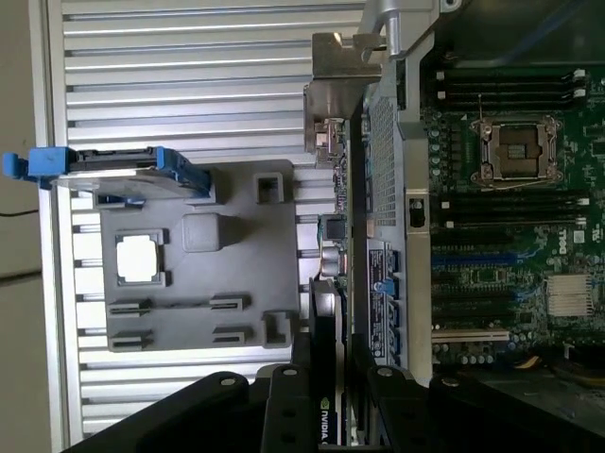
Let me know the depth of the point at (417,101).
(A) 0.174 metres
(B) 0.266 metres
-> (B) 0.266 metres
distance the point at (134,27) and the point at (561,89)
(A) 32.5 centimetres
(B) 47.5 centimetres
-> (B) 47.5 centimetres
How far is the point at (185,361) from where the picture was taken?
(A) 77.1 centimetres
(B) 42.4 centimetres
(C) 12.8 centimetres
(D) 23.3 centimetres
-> (B) 42.4 centimetres
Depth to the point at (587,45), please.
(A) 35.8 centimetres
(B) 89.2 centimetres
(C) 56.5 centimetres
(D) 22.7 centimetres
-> (A) 35.8 centimetres
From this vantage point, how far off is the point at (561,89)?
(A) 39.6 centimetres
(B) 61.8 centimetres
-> (A) 39.6 centimetres
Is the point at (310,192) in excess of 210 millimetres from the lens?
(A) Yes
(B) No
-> (A) Yes
